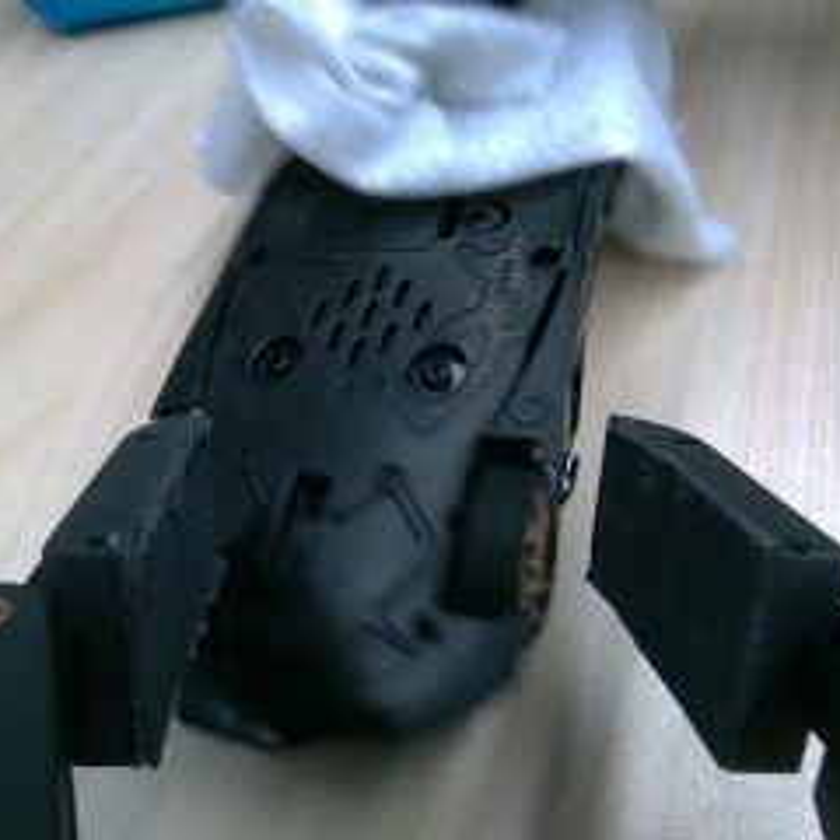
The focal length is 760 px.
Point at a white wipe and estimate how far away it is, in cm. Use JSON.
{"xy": [435, 96], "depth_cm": 13.5}
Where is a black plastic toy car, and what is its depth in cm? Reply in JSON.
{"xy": [379, 365], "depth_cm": 10.2}
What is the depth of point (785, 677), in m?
0.069
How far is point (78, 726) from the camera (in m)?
0.069
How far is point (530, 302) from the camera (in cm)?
10.3
